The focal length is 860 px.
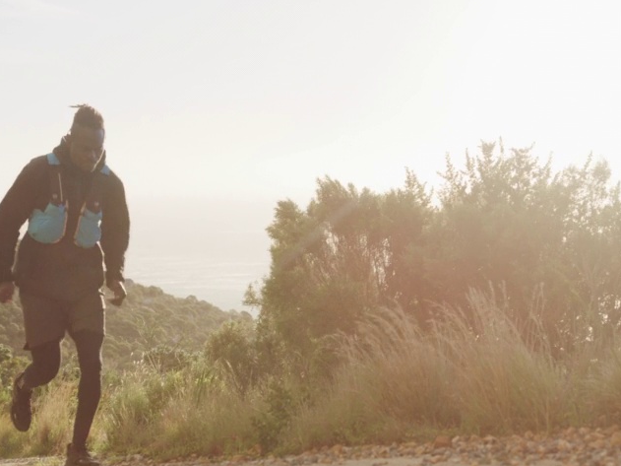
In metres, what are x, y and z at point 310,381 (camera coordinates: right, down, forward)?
(0.00, 1.46, 8.40)

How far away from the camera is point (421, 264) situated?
9.44 meters

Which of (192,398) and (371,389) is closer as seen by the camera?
(371,389)

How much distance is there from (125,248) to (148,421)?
320 centimetres

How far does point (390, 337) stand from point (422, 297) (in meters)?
1.36

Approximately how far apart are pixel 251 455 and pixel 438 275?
3.52 metres

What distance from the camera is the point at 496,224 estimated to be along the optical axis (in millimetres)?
9122

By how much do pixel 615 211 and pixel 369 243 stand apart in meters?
2.76

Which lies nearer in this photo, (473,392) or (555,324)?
(473,392)

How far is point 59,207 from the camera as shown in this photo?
584cm

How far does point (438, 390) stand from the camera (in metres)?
6.45

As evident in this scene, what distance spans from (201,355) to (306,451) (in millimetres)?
6387

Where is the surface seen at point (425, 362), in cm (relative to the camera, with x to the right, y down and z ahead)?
(87, 98, 651)

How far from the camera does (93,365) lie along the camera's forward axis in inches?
238

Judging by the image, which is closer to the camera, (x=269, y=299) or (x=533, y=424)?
(x=533, y=424)

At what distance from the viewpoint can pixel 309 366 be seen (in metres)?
9.16

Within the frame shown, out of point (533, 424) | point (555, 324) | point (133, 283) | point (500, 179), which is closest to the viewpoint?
point (533, 424)

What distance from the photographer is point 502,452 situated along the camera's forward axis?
4.64 metres

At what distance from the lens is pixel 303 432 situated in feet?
21.1

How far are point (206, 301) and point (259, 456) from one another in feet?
144

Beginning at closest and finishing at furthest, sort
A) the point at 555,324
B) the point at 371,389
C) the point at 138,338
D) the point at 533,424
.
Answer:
1. the point at 533,424
2. the point at 371,389
3. the point at 555,324
4. the point at 138,338

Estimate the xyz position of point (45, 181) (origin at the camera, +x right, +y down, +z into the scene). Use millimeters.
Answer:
(-1826, -352, 5855)

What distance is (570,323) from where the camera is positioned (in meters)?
8.35
